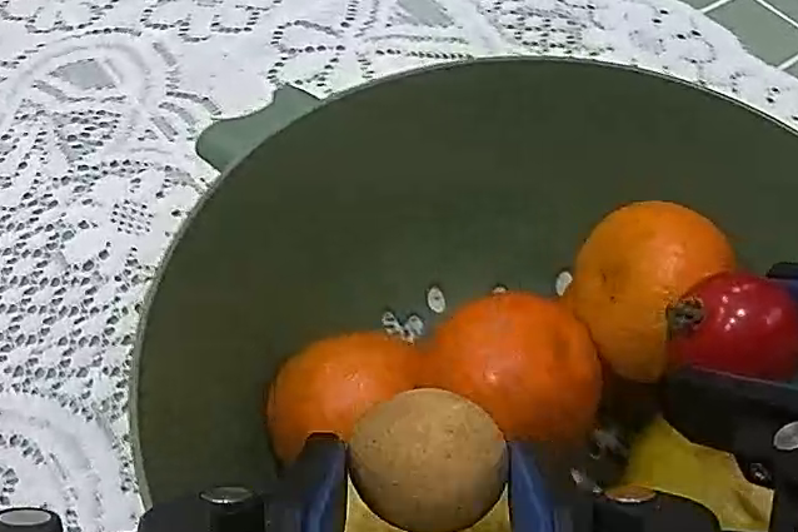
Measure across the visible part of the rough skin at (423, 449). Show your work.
Actual span ≈ 2.5 cm
Endpoints: (395, 396), (465, 530)
Span in the image = √((465 − 395)² + (530 − 396)²) = 151 px
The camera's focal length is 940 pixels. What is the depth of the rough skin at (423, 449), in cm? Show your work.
Depth = focal length × actual span / span in the image = 940 × 2.5 / 151 = 15.6 cm
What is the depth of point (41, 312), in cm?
28.6
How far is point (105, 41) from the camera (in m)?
0.381
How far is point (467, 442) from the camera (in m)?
0.147
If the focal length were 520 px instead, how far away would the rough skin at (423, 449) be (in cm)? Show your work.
Depth = focal length × actual span / span in the image = 520 × 2.5 / 151 = 8.6 cm
